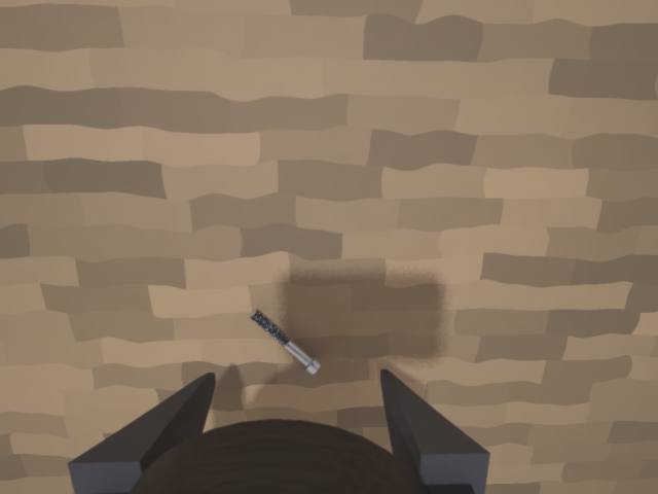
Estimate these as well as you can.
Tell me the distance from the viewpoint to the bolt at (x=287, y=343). 15.7 cm
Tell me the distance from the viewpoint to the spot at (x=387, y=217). 14.8 cm
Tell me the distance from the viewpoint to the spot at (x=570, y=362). 17.3 cm
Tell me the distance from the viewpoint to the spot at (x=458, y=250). 15.4 cm
